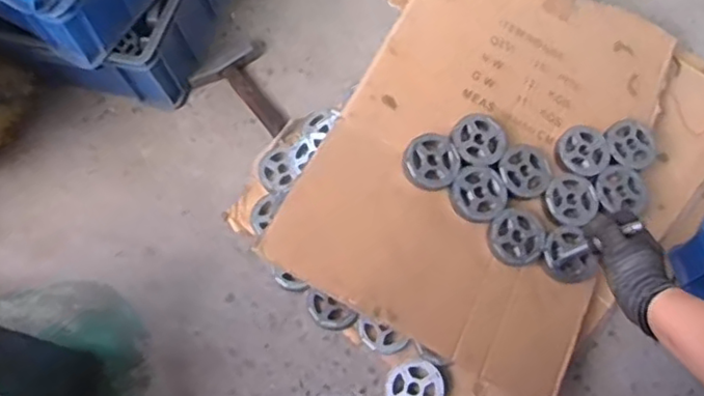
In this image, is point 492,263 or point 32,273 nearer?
point 492,263

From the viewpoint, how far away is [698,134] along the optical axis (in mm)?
992

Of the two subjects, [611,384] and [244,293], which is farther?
[244,293]

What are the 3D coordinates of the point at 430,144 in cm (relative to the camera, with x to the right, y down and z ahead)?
(11.0, -7.5, 89.8)

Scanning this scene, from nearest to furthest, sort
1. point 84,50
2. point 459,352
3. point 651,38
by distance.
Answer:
point 459,352
point 84,50
point 651,38

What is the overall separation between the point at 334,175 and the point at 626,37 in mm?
544

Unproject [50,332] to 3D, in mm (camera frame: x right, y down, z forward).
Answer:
(-448, 199, 1031)

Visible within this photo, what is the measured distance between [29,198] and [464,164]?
0.682 metres

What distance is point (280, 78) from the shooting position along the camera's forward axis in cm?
110.8

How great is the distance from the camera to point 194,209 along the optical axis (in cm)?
103.0

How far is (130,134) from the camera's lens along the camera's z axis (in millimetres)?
1098

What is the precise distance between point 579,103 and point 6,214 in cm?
90.6

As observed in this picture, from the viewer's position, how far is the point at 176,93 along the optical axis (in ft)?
3.563

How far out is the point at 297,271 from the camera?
0.831m

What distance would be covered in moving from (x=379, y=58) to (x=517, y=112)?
0.223 meters

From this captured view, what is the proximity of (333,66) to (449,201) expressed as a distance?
36.2 centimetres

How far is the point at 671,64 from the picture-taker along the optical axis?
1028 mm

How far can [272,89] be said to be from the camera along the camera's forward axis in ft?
3.606

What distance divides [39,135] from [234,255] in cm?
40.3

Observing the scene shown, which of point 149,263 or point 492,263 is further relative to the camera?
point 149,263

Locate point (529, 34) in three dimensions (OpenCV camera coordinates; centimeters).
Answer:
(27.8, -25.7, 98.3)

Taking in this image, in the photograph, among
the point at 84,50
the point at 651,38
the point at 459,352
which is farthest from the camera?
the point at 651,38

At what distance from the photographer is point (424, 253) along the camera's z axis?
0.866 meters
